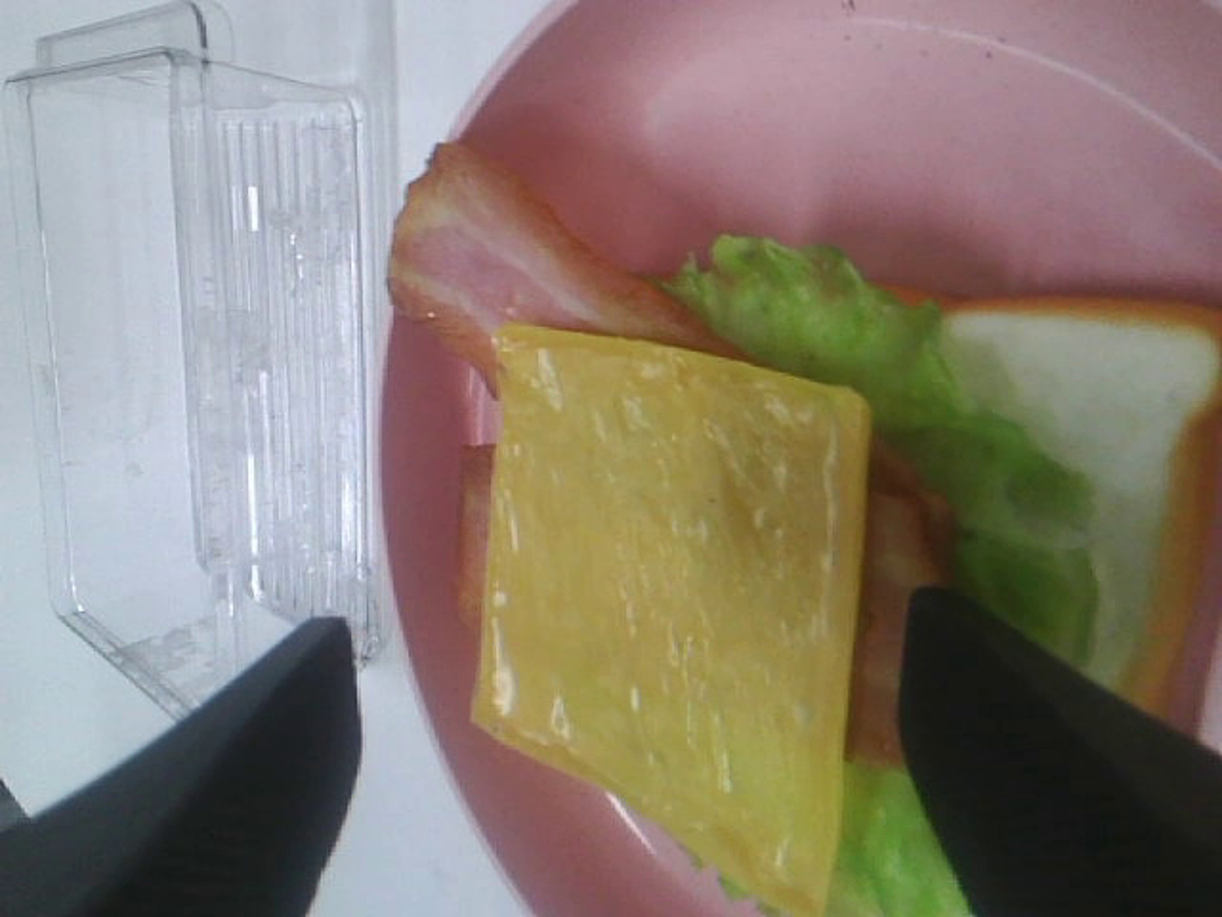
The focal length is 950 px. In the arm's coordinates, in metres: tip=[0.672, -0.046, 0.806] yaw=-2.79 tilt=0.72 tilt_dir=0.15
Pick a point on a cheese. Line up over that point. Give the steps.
Cheese: at (659, 595)
Spot straight below the gripper: (767, 582)
Offset right in the picture ≈ -0.021 m
Offset up in the picture ≈ -0.007 m
Picture right, in the arm's axes = (cos(yaw), sin(yaw)) = (cos(-2.79), sin(-2.79)) = (-0.939, -0.344)
Picture up, in the arm's axes = (-sin(yaw), cos(yaw)) = (0.344, -0.939)
Move = offset right × picture right + offset up × picture up = -0.021 × (-0.939, -0.344) + (-0.007) × (0.344, -0.939) = (0.017, 0.014) m
Target = tip + move = (0.672, -0.046) + (0.017, 0.014) = (0.689, -0.032) m
Distance to move = √(0.017² + 0.014²) = 0.022 m
Lined up to begin with (within 0.02 m)? 0.022 ≥ 0.02, so no
